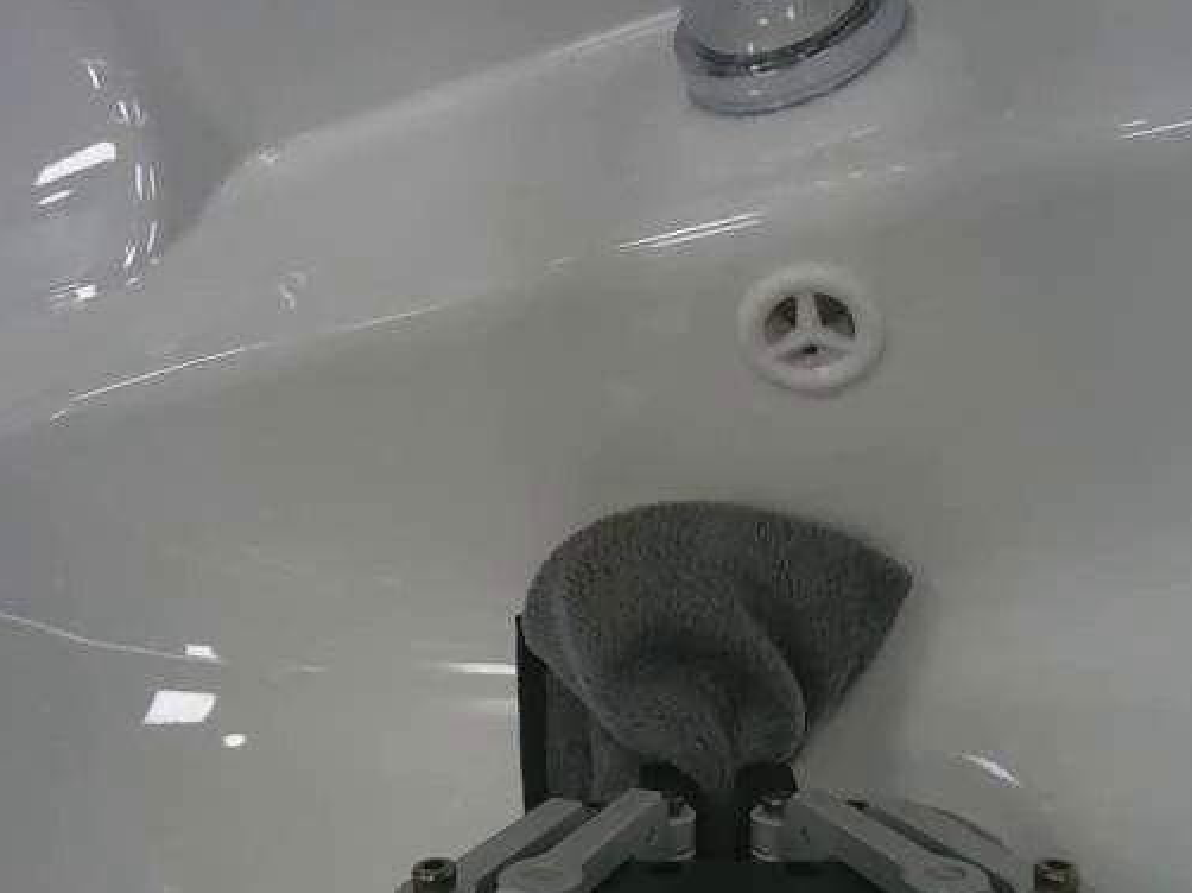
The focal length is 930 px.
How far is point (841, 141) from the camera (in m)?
0.19
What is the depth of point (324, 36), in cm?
24.8
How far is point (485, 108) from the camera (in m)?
0.25
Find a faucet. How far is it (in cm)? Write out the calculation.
Pixel: (758, 51)
Edge pixels: (677, 52), (884, 52)
Apparent size = 884 - 677 = 207 px
Real size ~ 4.6 cm
Depth = focal length * real size / apparent size = 930 * 4.6 / 207 = 20.7 cm
